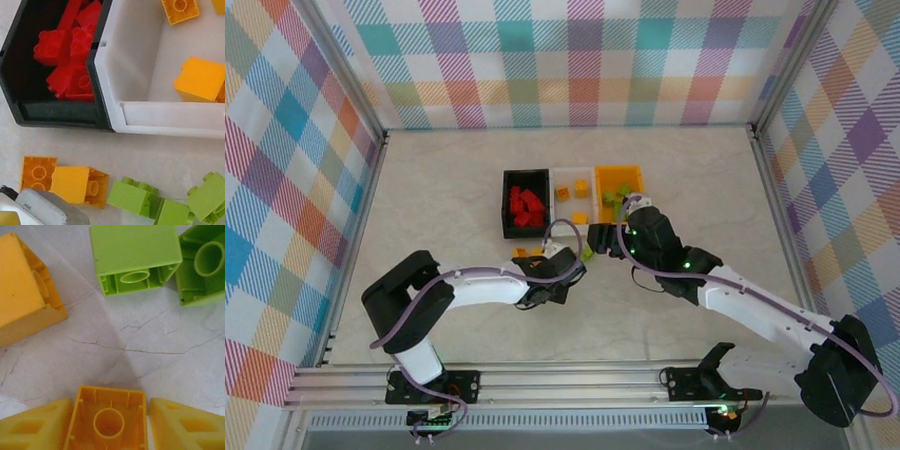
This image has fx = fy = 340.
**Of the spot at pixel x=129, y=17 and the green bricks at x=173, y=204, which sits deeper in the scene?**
spot at pixel x=129, y=17

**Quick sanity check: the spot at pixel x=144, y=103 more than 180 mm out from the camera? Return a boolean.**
true

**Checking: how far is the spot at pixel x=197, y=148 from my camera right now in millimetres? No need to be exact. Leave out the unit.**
285

